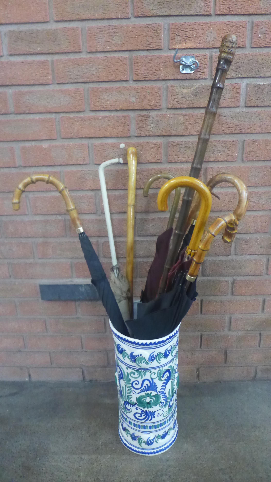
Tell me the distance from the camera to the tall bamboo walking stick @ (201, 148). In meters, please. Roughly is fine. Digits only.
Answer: 1.2
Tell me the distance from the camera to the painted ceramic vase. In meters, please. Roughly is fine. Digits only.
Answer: 1.4
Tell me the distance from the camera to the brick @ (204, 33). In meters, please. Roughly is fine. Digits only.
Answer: 1.3
